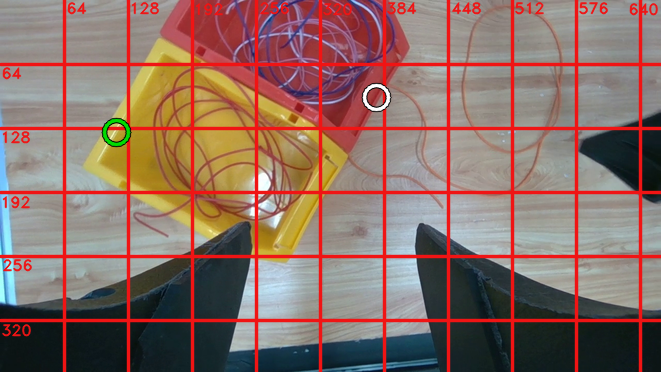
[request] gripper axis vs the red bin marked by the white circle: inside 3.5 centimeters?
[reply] no
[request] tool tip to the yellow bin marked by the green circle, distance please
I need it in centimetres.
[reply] 21.3 centimeters
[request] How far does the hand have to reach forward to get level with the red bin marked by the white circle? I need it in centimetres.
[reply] 19.1 centimeters
